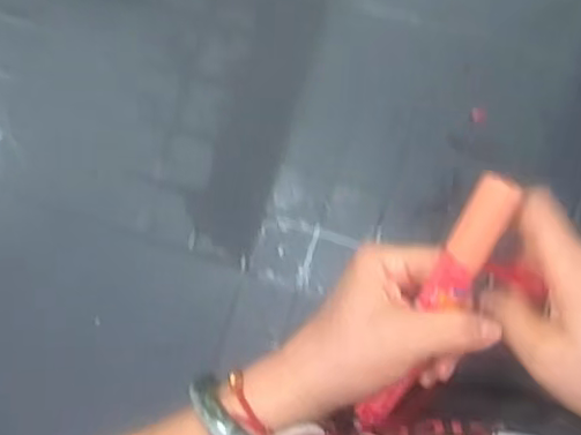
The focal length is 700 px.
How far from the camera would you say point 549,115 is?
1328 millimetres

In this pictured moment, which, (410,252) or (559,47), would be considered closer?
(410,252)

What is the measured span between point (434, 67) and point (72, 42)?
775 mm

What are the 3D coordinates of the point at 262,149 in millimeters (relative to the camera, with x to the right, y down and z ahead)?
(-54, -135, 1408)

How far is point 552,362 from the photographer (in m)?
0.327

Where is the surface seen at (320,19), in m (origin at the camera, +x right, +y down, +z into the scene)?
(0.059, -0.386, 1.373)

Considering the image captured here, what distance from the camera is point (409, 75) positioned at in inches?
54.52

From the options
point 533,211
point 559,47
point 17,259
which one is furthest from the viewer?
point 17,259

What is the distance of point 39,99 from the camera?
154.9cm

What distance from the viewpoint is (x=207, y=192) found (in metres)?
1.434

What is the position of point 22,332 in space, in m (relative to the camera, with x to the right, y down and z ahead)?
(-0.554, 0.240, 1.490)

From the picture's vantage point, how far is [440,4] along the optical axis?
1.389 metres

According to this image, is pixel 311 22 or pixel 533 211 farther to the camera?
pixel 311 22

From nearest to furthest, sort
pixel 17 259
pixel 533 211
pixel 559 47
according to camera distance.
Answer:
pixel 533 211 < pixel 559 47 < pixel 17 259

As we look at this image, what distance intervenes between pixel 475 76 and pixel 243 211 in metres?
0.534

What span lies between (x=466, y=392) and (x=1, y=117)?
4.585 feet

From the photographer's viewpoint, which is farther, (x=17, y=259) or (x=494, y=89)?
(x=17, y=259)

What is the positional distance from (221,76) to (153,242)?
0.366 meters

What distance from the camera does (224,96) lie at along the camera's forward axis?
1435mm

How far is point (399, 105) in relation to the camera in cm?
139.2

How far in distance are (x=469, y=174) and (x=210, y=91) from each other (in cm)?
54.8

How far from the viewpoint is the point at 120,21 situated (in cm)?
153.3

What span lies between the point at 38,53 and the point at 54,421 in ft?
2.548
